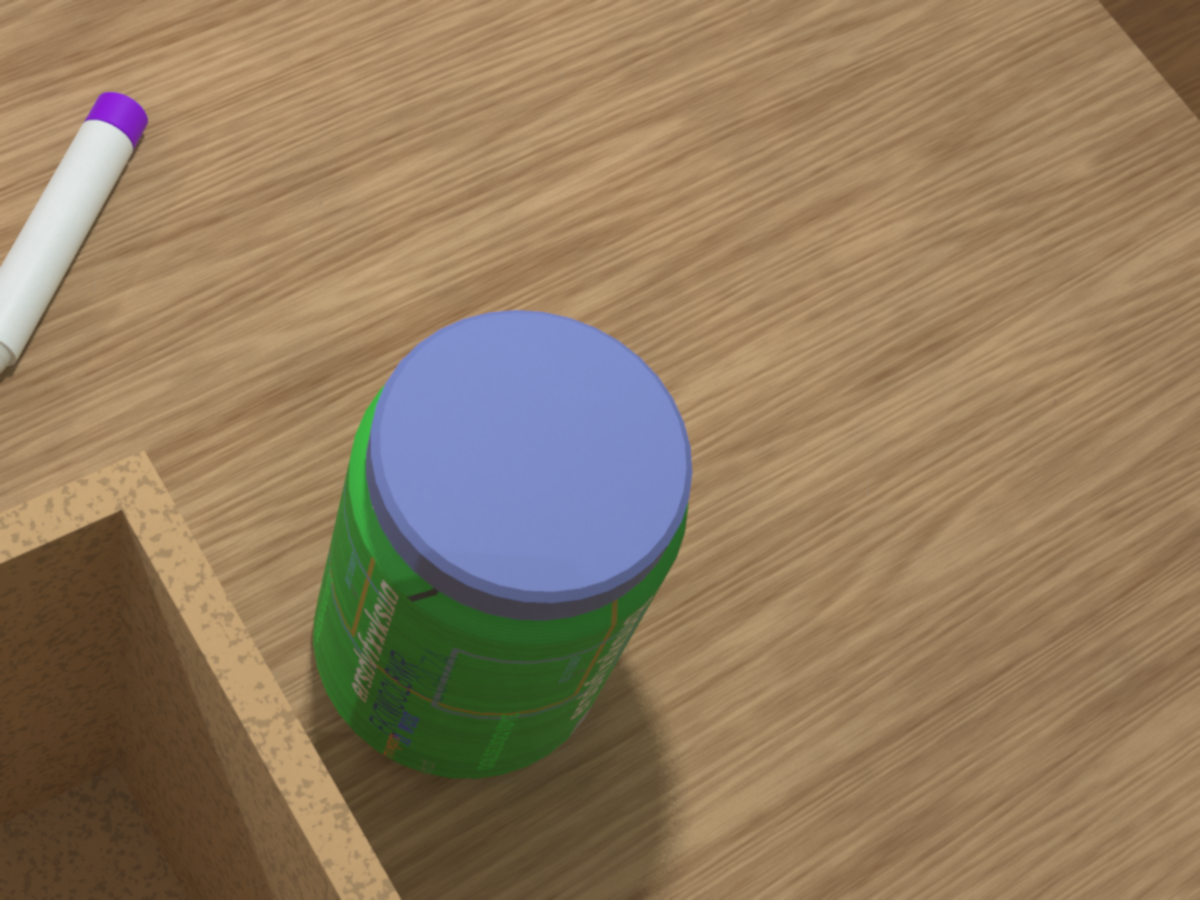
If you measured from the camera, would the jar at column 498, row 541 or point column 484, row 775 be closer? the jar at column 498, row 541
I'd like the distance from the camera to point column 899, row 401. about 27.7 inches
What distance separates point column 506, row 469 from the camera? about 20.5 inches
